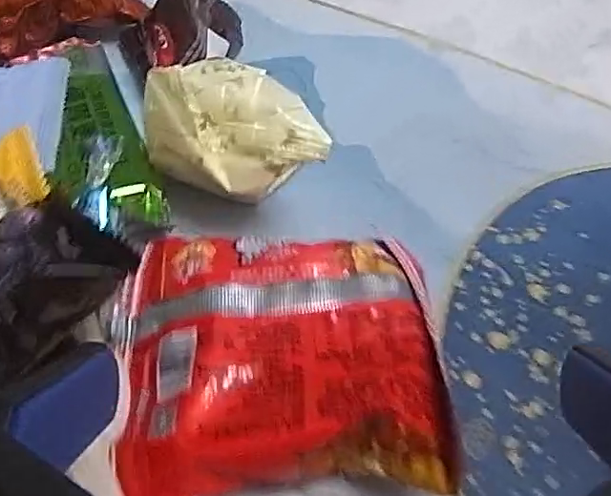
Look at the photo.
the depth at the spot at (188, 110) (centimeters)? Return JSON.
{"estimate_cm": 23.4}
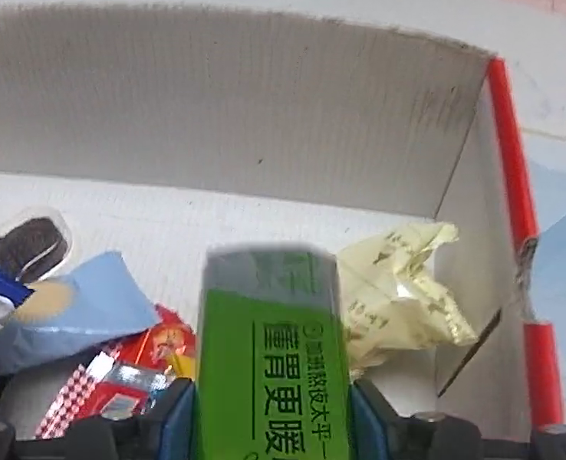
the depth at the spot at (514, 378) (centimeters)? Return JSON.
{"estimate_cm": 14.8}
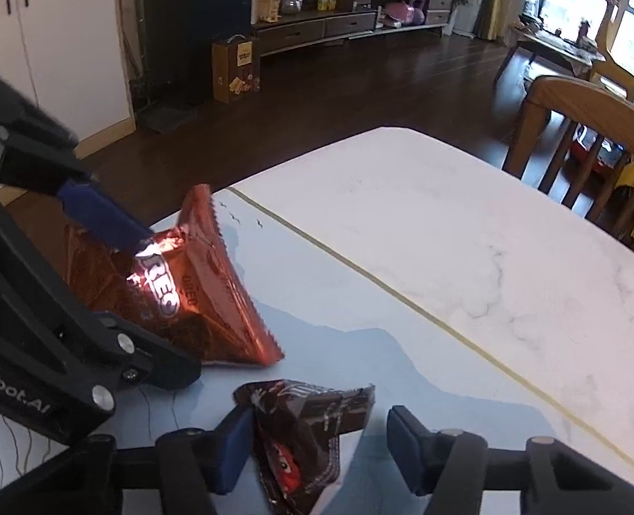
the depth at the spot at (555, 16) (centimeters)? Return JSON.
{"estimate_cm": 326.7}
